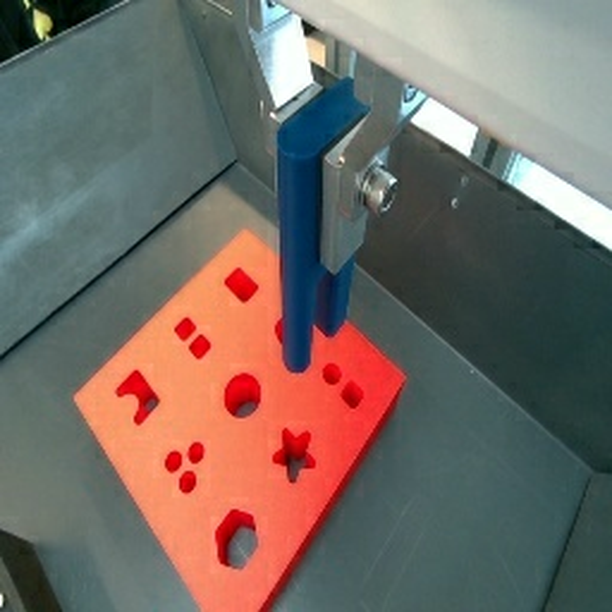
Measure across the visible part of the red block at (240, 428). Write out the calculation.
Actual size: about 22.8 cm
Endpoints: (141, 329), (323, 512)
Apparent size = sqrt((323 - 141)^2 + (512 - 329)^2) = 258 px
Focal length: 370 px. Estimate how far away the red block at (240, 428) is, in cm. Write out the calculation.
Depth = focal length * actual size / apparent size = 370 * 22.8 / 258 = 32.7 cm
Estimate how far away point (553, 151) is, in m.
0.062
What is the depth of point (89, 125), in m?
0.477
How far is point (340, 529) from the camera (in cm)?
34.8
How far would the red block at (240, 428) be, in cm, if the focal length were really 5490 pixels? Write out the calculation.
Depth = focal length * actual size / apparent size = 5490 * 22.8 / 258 = 485.2 cm
